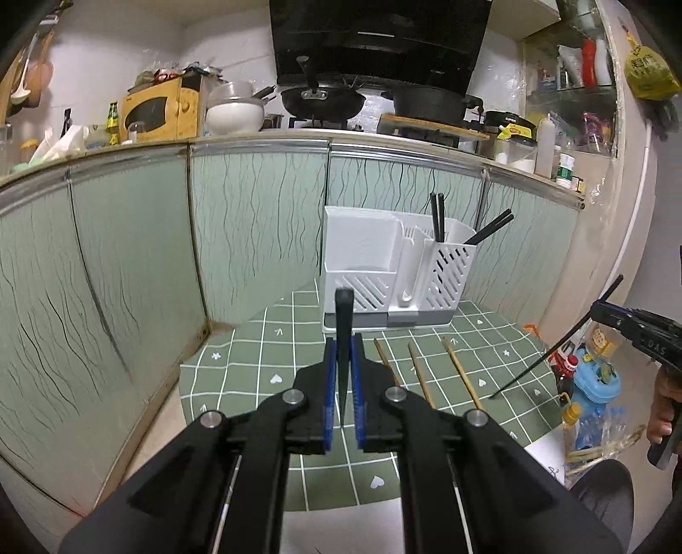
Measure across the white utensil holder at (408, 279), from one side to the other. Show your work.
Physical size ≈ 19.1 cm
Edge pixels: (395, 326), (401, 212)
Size in pixels = √((401 − 395)² + (326 − 212)²) = 114 px
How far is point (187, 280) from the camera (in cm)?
80.0
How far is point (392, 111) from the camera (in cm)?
104.9
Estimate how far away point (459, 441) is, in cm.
6.1
